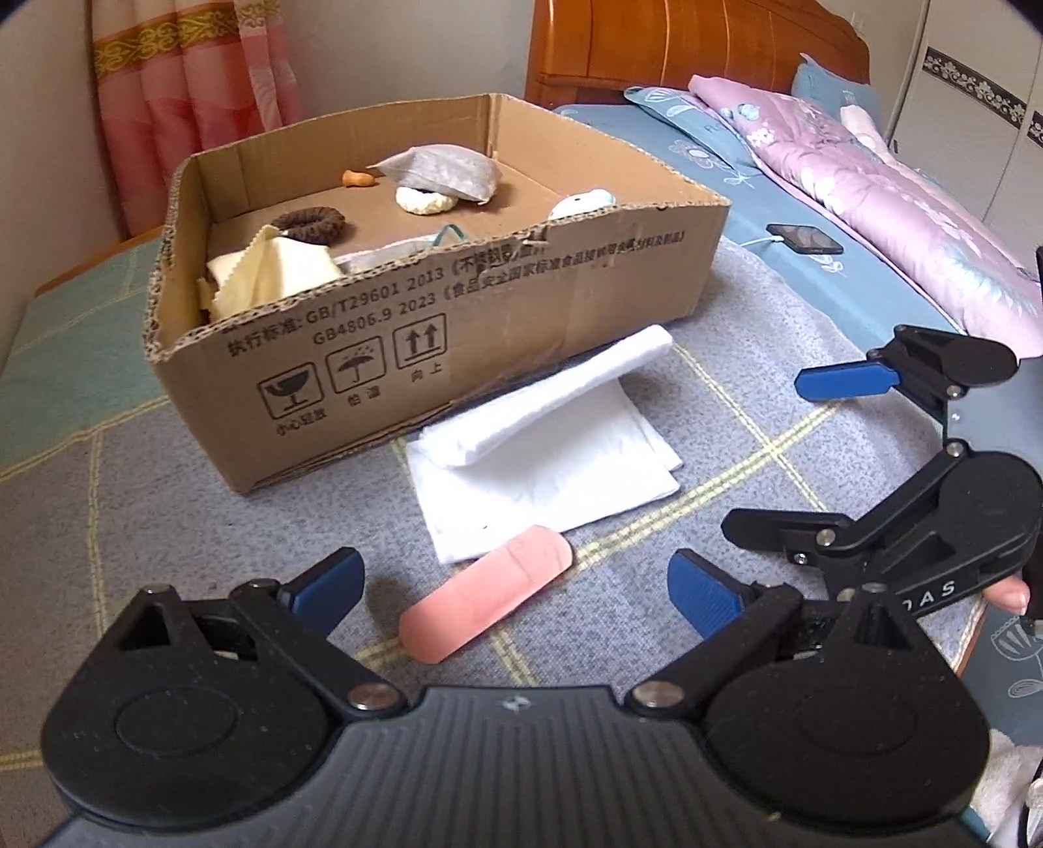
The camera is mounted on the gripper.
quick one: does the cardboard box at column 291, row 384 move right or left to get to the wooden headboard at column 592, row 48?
right
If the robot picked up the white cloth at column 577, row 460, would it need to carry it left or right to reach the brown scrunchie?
left
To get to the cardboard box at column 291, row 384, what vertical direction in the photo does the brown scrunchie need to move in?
down
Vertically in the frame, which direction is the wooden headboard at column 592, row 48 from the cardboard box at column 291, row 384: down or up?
up
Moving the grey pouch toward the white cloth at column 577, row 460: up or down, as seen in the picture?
down
